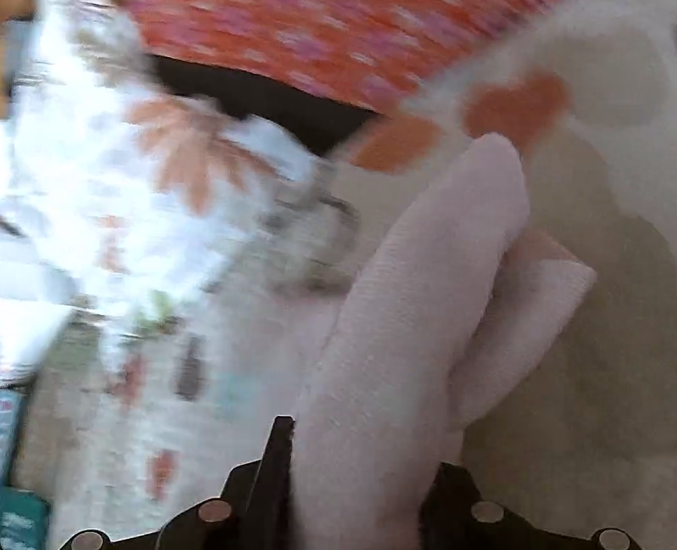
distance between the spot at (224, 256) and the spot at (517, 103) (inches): 13.0
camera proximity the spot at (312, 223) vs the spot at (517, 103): spot at (517, 103)
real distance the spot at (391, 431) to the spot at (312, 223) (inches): 12.2
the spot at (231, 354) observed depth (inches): 15.3
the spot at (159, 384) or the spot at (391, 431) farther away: spot at (159, 384)
